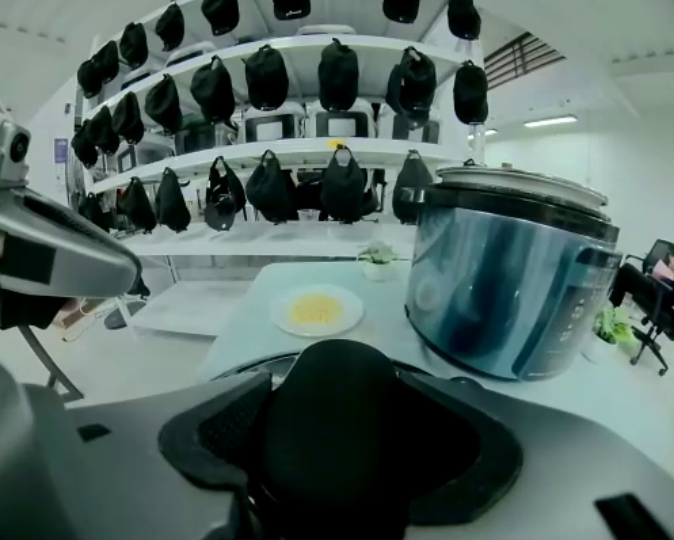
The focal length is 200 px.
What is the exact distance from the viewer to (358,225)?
1205 mm

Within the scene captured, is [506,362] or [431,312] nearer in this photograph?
[506,362]

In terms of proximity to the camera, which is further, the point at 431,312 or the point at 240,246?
the point at 240,246

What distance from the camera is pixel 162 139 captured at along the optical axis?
2.714ft

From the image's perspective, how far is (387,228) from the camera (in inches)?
45.89

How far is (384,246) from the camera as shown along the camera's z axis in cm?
44.5

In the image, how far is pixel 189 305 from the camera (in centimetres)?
119.6

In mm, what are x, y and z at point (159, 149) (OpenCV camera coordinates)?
(-982, -677, 826)

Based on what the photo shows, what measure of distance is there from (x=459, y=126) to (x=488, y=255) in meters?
1.038

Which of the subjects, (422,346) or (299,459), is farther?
(422,346)

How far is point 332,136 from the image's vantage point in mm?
829

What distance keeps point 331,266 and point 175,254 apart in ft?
2.689

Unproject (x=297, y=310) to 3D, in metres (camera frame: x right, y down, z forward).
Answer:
(-0.066, 0.067, 0.334)

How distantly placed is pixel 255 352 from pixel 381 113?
1.097 m

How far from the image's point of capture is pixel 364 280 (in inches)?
17.60

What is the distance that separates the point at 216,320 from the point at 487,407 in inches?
50.83

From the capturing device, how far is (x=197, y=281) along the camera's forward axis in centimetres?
152.9
